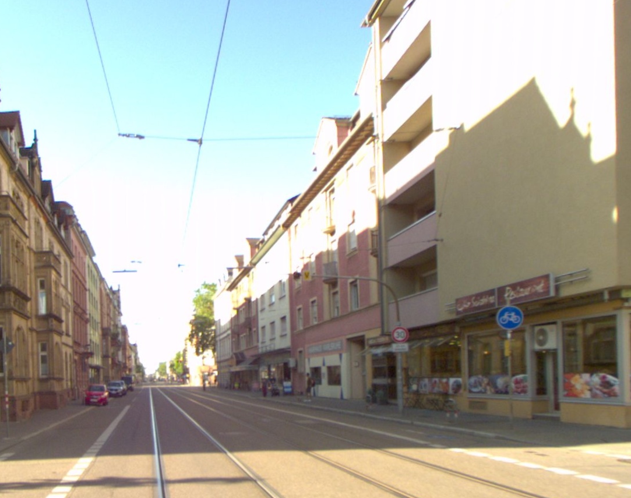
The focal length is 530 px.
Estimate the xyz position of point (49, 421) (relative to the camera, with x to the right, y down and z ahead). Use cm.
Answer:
(-1076, 676, 1929)

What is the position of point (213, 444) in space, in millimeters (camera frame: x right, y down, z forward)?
(-2401, 4717, 12553)

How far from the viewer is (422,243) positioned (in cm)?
2323

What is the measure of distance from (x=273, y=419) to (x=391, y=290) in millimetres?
8761

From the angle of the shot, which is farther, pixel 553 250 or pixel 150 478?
pixel 553 250

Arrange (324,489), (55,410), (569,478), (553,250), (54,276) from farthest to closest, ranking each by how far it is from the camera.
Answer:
(54,276), (55,410), (553,250), (569,478), (324,489)

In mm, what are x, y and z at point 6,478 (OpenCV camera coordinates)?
(-5265, 3833, 7693)

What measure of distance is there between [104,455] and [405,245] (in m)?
16.7

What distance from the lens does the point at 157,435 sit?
1465 cm

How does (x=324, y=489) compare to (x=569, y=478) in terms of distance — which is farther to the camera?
(x=569, y=478)

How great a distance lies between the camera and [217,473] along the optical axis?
8531mm

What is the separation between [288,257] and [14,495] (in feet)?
126

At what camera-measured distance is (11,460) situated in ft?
31.9

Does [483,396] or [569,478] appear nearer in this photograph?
[569,478]

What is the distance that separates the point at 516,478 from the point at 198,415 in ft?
51.4

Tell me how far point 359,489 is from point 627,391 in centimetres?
955

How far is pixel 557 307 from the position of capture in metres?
16.9

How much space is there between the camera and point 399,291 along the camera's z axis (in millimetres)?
25767

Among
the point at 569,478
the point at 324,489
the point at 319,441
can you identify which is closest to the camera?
the point at 324,489

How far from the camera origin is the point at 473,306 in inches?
747

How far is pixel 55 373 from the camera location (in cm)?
2715

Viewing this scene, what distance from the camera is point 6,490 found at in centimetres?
680

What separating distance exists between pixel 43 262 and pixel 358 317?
1794 cm
